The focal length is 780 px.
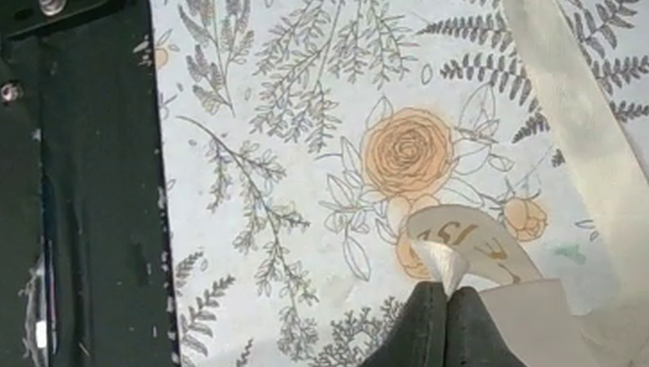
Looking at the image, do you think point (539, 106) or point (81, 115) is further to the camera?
point (81, 115)

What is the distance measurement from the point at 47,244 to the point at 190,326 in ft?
0.284

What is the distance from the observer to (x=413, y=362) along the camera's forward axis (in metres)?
0.099

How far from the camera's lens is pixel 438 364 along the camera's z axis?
10.1cm

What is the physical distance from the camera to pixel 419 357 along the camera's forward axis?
10.2 cm

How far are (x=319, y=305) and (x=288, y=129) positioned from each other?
80 millimetres

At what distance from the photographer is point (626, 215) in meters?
0.281

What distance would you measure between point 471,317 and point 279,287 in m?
0.218

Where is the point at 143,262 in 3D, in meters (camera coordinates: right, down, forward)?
(-0.078, 0.035, 0.359)

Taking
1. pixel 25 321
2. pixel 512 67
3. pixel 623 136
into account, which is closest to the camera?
pixel 623 136

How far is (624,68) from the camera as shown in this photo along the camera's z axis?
0.977 feet

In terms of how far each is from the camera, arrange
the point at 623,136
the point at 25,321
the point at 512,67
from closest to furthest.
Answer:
the point at 623,136 < the point at 512,67 < the point at 25,321

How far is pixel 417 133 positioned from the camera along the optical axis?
32.6 centimetres

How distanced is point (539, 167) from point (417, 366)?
0.218m

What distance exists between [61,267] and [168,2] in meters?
0.136

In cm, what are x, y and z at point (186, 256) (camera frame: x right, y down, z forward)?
(-5.8, 3.2, 35.2)

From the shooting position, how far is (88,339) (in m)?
0.359

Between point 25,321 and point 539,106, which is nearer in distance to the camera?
point 539,106

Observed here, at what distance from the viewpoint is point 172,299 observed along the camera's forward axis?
1.151 ft

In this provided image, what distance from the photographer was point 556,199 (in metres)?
0.294

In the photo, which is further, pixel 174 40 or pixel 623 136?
pixel 174 40

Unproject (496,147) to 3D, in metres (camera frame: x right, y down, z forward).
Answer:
(0.071, -0.015, 0.310)

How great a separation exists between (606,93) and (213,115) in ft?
0.579
